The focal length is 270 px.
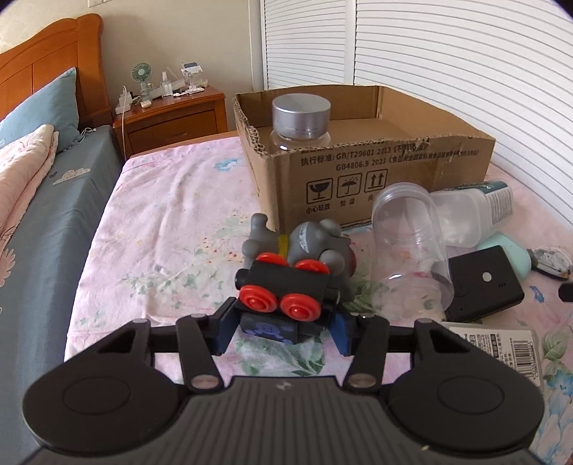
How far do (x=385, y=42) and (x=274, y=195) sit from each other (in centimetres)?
66.9

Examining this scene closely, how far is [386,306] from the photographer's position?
165 mm

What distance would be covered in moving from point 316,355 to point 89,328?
0.165 metres

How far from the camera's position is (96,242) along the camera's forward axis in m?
0.223

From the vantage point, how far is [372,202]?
0.692 feet

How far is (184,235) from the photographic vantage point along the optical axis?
22.5 centimetres

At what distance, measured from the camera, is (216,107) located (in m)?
0.981

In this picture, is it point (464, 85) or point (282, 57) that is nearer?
point (464, 85)

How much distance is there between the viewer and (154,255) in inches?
8.14

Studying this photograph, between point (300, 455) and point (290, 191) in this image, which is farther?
point (290, 191)

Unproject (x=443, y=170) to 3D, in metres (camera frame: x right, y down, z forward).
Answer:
(0.148, -0.064, 0.209)

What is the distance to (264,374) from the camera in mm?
137

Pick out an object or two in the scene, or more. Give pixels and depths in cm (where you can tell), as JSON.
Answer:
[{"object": "clear plastic jar", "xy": [412, 250]}, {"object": "black toy train car", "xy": [283, 286], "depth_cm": 12.3}, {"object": "open cardboard box", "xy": [376, 171], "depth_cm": 19.1}, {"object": "grey rubber animal toy", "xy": [315, 243], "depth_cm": 15.6}, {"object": "silver-lidded jar", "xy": [301, 121], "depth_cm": 15.7}]

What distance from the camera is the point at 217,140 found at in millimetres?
378

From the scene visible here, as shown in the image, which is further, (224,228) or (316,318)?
(224,228)

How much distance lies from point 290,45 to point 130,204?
43.08 inches

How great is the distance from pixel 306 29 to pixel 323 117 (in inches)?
39.25

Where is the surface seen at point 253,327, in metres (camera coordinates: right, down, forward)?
(-0.016, 0.046, 0.133)
